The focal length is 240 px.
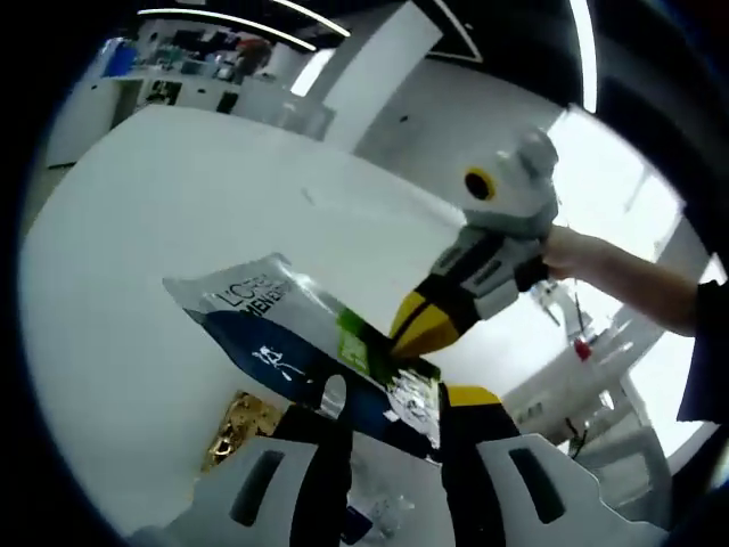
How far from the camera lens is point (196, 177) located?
229mm

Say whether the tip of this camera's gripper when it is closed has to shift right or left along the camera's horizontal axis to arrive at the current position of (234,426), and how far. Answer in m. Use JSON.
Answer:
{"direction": "left", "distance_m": 0.083}

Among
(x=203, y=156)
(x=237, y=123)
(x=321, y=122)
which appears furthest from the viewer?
(x=321, y=122)

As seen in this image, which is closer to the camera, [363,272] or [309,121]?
[363,272]

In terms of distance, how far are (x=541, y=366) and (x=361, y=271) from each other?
1.409 ft

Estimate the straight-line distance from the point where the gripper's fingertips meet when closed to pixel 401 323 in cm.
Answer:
5.4

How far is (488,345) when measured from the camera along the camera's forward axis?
0.343 meters

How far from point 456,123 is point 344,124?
1.246 meters

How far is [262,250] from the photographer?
0.219m

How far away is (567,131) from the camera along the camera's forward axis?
5.429 feet

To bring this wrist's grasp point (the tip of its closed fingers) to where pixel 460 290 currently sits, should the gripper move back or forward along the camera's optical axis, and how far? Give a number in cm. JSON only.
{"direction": "forward", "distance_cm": 4.3}

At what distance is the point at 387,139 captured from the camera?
8.540 feet

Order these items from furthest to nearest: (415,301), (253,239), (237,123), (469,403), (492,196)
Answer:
(237,123) → (253,239) → (415,301) → (492,196) → (469,403)

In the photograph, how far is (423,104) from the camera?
232.3 centimetres

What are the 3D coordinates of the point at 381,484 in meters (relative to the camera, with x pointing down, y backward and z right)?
(0.132, -0.114, -0.004)

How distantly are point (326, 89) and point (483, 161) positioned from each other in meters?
2.472

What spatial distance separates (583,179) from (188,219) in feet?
9.200

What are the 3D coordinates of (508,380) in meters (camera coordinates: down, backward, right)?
(0.145, -0.299, 0.177)

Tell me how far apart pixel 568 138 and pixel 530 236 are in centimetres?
278.4

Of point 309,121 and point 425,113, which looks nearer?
point 309,121

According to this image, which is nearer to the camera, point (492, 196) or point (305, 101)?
point (492, 196)

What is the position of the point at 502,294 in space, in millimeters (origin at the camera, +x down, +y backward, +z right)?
(9, -148, 77)

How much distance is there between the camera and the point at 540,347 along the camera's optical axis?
0.502 metres

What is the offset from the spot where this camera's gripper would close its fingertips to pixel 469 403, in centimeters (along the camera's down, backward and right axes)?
(-0.1, 4.0, 3.6)

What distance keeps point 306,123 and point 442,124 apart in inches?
80.93

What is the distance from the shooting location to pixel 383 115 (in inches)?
96.54

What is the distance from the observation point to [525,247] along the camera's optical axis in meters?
0.152
